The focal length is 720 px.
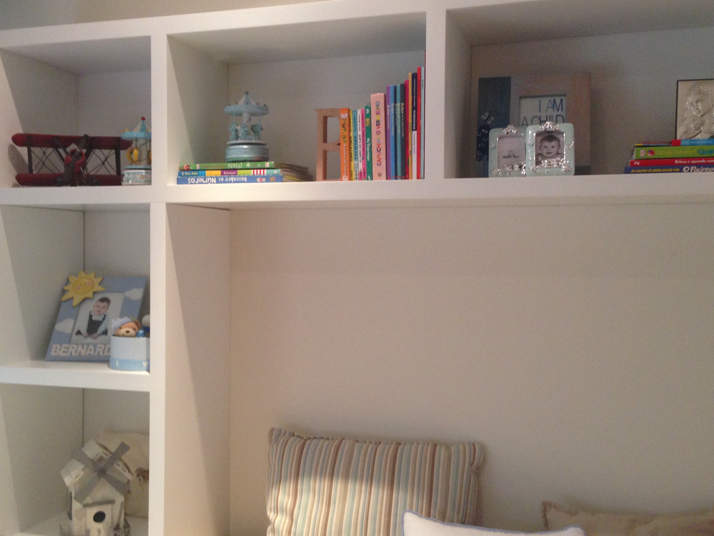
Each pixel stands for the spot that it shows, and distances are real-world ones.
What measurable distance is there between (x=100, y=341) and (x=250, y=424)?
1.64ft

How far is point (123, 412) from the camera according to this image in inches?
87.8

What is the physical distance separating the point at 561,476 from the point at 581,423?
149mm

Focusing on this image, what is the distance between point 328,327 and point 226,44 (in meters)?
0.82

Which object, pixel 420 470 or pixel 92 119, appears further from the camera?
pixel 92 119

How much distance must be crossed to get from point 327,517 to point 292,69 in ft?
4.08

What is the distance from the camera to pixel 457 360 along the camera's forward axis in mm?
1952

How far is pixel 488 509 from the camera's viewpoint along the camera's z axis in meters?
1.92

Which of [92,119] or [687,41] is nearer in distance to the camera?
[687,41]

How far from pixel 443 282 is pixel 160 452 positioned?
0.86m

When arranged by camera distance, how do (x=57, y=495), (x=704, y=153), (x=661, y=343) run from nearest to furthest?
(x=704, y=153), (x=661, y=343), (x=57, y=495)

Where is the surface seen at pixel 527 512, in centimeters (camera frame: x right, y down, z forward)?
(44, 64, 190)

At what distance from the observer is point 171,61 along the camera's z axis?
180cm

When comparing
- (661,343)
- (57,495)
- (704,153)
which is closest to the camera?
(704,153)

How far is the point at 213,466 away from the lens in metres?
2.06

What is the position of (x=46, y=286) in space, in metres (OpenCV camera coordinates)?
(-0.92, 0.05, 2.09)

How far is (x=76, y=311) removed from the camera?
211 centimetres

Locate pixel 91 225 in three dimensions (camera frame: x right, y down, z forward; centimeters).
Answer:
(-84, -13, 224)

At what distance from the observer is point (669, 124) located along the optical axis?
1810 mm

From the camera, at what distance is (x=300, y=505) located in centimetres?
188

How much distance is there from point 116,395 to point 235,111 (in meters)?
0.99

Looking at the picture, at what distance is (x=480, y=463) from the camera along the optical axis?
74.1 inches

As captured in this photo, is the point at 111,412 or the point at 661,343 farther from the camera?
the point at 111,412
